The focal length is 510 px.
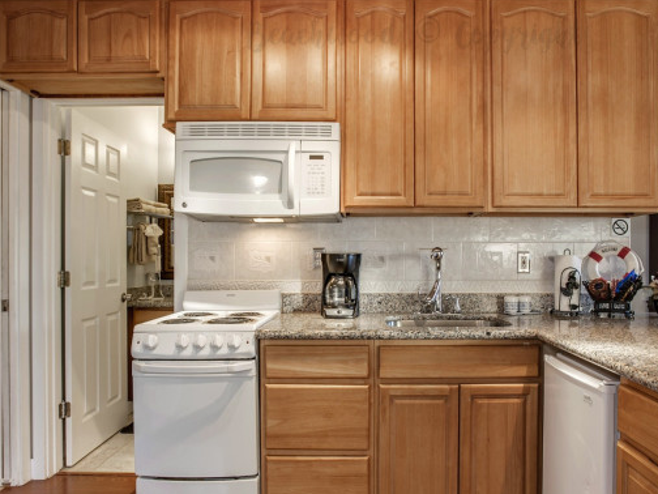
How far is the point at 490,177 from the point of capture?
2457 mm

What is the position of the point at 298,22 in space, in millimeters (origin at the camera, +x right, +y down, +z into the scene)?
(-142, -1074, 2529)

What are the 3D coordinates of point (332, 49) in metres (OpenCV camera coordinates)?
(0.02, -0.95, 2.51)

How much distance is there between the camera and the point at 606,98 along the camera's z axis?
2445 millimetres

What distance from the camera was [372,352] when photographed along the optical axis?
2.13 m

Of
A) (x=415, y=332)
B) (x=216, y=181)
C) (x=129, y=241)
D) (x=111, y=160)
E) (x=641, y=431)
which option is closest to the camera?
(x=641, y=431)

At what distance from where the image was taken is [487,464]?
6.78ft

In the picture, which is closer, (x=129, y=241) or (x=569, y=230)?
(x=569, y=230)

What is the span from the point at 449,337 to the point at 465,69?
4.29 feet

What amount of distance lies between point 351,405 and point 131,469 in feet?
5.13

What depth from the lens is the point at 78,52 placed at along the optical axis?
258cm

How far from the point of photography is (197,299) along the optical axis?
9.01ft

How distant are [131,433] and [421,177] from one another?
8.83 feet

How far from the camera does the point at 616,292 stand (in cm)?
248

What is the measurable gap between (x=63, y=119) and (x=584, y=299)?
306cm

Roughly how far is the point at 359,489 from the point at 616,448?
109 cm

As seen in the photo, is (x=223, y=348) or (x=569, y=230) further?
(x=569, y=230)

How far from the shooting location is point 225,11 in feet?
8.37

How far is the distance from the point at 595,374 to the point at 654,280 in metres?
1.35

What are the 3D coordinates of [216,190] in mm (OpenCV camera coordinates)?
(-536, -267, 2490)

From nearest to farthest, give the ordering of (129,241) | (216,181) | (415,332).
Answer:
(415,332) → (216,181) → (129,241)

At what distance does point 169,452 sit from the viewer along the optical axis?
2.10 meters

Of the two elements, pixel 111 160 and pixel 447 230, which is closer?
pixel 447 230
